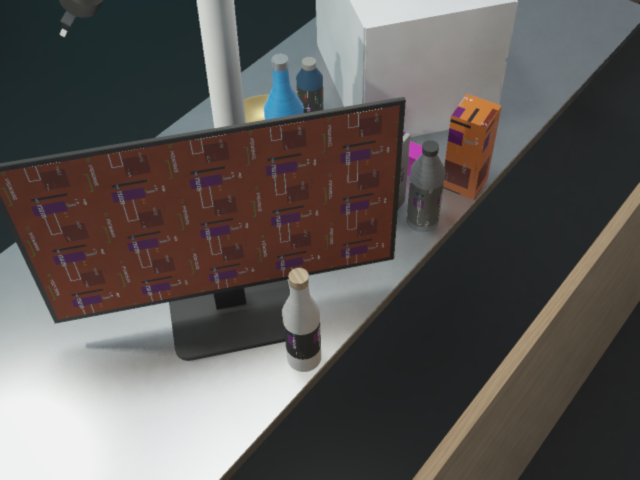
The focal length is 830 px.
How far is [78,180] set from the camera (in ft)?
3.834

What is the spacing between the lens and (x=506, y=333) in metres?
2.193

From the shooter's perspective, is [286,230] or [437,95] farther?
[437,95]

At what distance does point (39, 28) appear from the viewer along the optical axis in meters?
3.120

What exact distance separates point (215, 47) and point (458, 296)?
124.4cm

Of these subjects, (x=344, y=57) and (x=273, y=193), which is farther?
(x=344, y=57)

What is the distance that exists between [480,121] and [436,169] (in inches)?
4.98

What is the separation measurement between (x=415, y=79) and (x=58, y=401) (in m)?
0.909

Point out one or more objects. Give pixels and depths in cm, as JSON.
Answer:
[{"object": "bottle", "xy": [310, 86], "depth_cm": 174.7}]

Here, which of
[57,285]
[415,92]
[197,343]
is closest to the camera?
[57,285]

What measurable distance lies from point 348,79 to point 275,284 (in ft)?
1.644

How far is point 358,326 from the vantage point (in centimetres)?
146.8

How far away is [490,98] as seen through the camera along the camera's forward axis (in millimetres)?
1755

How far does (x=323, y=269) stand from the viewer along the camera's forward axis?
144.9 cm

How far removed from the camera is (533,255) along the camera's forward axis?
7.748ft

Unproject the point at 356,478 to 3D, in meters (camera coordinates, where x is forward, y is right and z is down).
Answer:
(1.943, 0.086, 0.561)

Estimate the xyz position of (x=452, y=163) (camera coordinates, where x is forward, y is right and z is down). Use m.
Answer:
(1.616, 0.259, -0.150)

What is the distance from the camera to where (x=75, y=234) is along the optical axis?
1.248 meters
